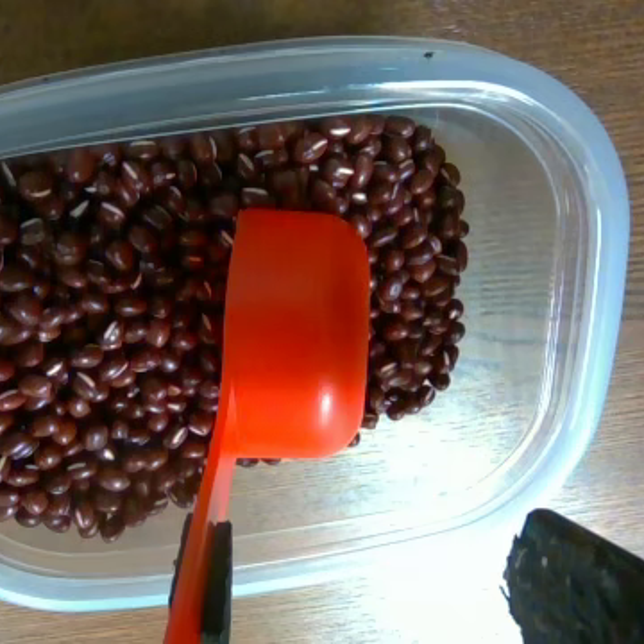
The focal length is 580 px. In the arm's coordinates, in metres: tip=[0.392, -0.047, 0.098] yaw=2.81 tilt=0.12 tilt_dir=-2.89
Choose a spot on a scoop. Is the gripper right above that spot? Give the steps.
Scoop: pixel (296, 313)
Going straight down, the gripper lands at: (229, 445)
Gap right in the picture: about 0.013 m
Gap up in the picture: about 0.026 m
Picture right, in the arm's axes = (cos(yaw), sin(yaw)) = (cos(2.81), sin(2.81)) = (-0.946, 0.326)
Picture up, in the arm's axes = (-sin(yaw), cos(yaw)) = (-0.326, -0.946)
Move = gap right * picture right + gap up * picture up = 0.013 * (-0.946, 0.326) + 0.026 * (-0.326, -0.946) = (-0.021, -0.020) m
New position = tip + move = (0.392, -0.047) + (-0.021, -0.020) = (0.371, -0.067) m
Distance to move = sqrt((-0.021)^2 + (-0.020)^2) = 0.029 m
Lined up (within 0.02 m)? 0.029 >= 0.02, so no
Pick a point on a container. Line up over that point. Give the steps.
Container: pixel (428, 494)
Going straight down, the gripper lands at: (229, 445)
Gap right in the picture: about 0.085 m
Gap up in the picture: about -0.081 m
Picture right, in the arm's axes = (cos(yaw), sin(yaw)) = (cos(2.81), sin(2.81)) = (-0.946, 0.326)
Picture up, in the arm's axes = (-sin(yaw), cos(yaw)) = (-0.326, -0.946)
Move = gap right * picture right + gap up * picture up = 0.085 * (-0.946, 0.326) + (-0.081) * (-0.326, -0.946) = (-0.054, 0.104) m
New position = tip + move = (0.392, -0.047) + (-0.054, 0.104) = (0.338, 0.057) m
Distance to move = sqrt((-0.054)^2 + 0.104^2) = 0.117 m
Lined up before moving (within 0.02 m)? 0.117 >= 0.02, so no
